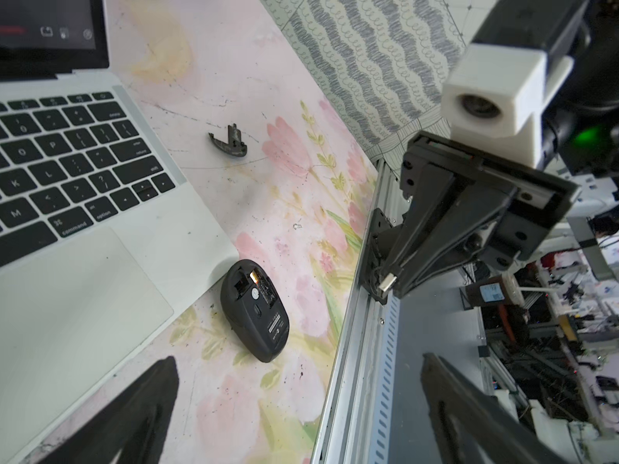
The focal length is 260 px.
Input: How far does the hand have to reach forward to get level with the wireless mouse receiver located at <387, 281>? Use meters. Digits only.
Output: 0.072
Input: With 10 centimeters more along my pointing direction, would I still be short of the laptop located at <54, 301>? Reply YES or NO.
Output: NO.
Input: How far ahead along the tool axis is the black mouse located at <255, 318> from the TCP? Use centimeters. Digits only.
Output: 11.8
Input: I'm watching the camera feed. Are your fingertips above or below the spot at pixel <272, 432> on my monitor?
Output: Above.
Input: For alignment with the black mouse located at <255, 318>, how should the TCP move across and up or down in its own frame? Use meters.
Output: 0.041 left, then 0.093 down
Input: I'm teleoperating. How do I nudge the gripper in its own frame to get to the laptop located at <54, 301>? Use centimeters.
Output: 16.1 left, then 3.1 down, then 6.9 forward
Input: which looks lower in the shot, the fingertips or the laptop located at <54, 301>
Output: The fingertips.
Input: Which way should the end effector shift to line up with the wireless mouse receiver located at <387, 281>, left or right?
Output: right
